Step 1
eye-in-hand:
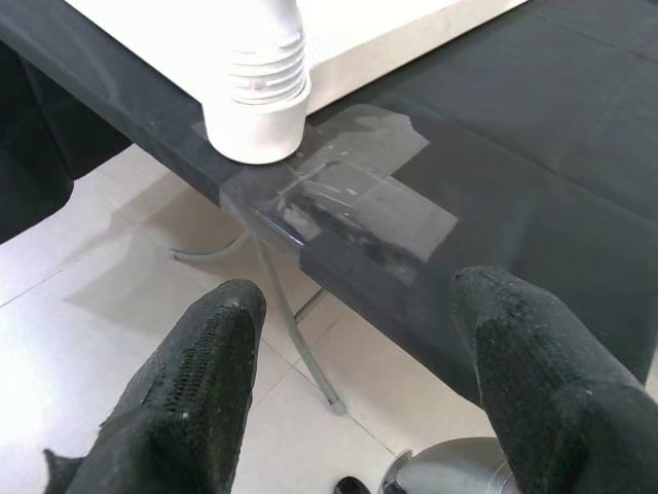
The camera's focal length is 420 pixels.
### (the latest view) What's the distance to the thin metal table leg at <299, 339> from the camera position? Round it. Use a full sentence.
Looking through the camera, the thin metal table leg at <299, 339> is about 0.86 m away.

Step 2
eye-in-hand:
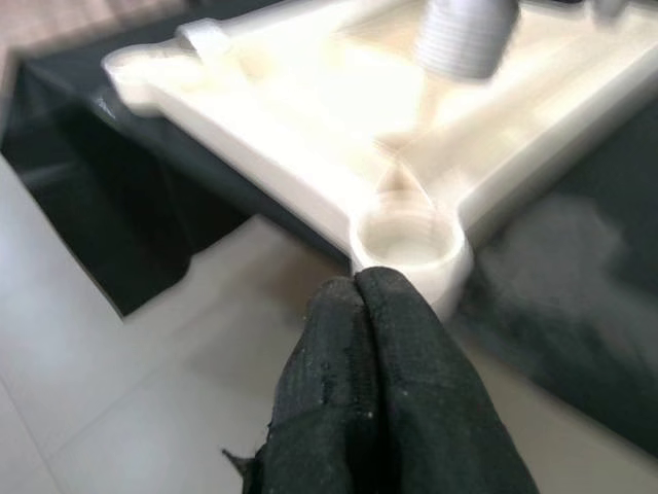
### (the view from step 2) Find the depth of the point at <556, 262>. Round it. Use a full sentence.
The estimated depth of the point at <556, 262> from the camera is 0.25 m.

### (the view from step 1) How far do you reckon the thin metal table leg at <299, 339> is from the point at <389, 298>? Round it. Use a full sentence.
The segment joining the thin metal table leg at <299, 339> and the point at <389, 298> has a length of 0.66 m.

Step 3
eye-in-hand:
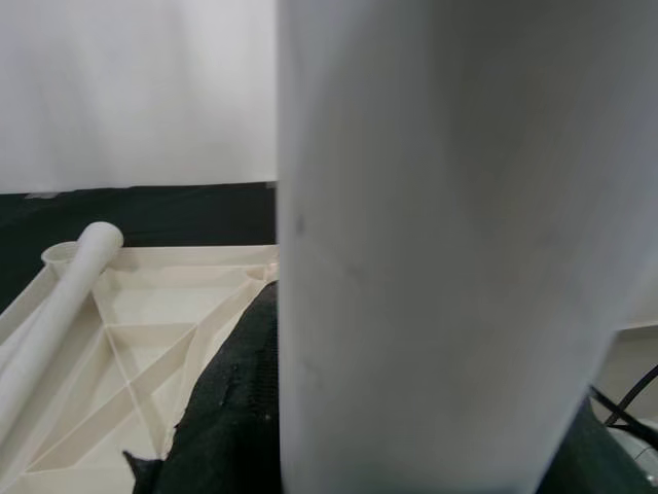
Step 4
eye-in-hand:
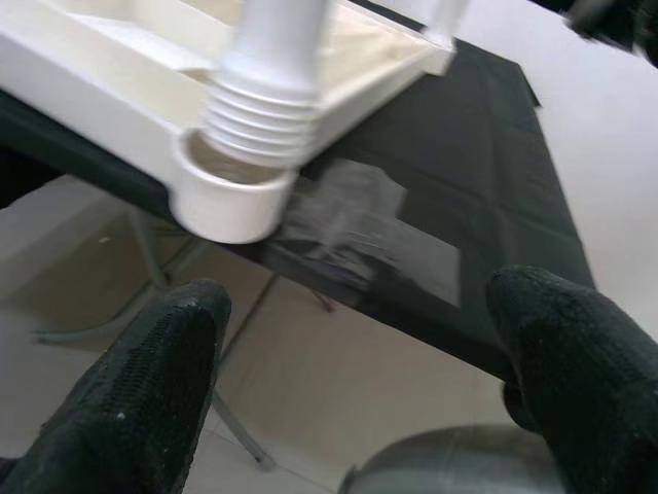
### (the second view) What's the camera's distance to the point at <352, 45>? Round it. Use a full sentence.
Looking through the camera, the point at <352, 45> is about 0.40 m away.

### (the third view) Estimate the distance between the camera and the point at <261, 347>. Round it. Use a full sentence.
Looking through the camera, the point at <261, 347> is about 0.07 m away.

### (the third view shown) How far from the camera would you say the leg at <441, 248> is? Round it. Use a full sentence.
Along the camera's viewing axis, the leg at <441, 248> is 0.05 m out.

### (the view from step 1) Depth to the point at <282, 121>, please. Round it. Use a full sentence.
The scene depth at the point at <282, 121> is 0.25 m.

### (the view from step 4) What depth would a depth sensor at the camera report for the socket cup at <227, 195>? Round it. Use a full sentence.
Measured from the camera, the socket cup at <227, 195> is 0.21 m away.

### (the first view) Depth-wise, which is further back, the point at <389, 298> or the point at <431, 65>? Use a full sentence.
Out of the point at <389, 298> and the point at <431, 65>, the one further from the camera is the point at <431, 65>.

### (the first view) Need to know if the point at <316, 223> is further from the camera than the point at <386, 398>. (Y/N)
N

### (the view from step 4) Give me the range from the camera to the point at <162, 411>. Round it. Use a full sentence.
From where the picture was taken, the point at <162, 411> is about 0.07 m away.

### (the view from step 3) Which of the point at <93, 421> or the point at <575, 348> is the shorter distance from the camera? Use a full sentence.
Checking the point at <93, 421> against the point at <575, 348>, the one with less depth is the point at <575, 348>.

